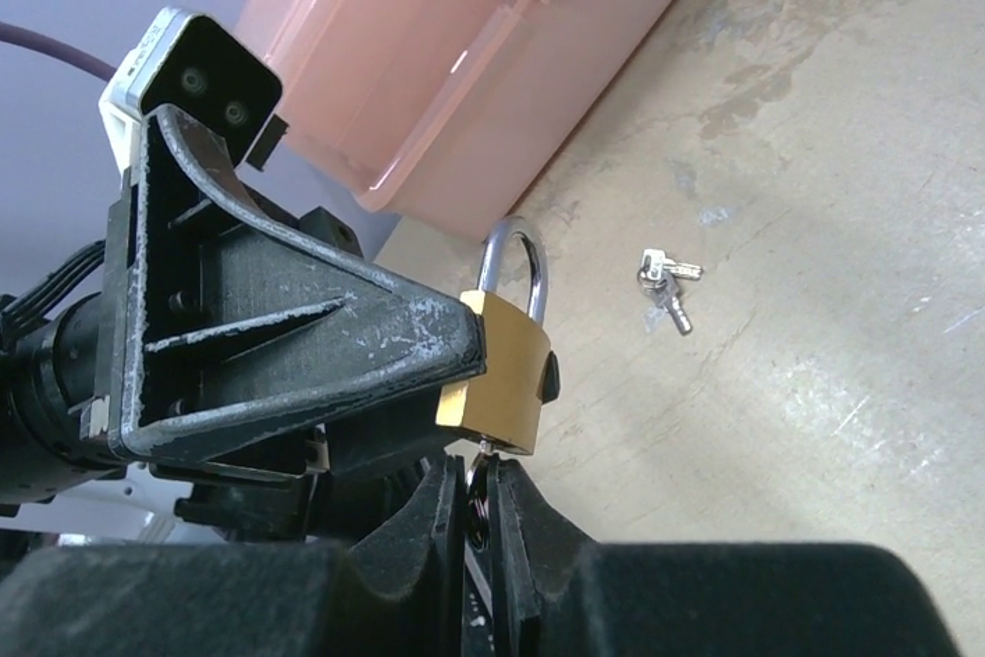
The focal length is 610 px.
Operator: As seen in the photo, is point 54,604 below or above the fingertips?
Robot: below
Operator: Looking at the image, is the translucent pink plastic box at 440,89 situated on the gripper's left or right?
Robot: left
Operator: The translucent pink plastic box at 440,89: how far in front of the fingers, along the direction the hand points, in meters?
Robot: 0.311
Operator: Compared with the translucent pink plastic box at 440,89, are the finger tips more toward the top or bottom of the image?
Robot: bottom
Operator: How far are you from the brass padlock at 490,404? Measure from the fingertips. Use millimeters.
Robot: 21
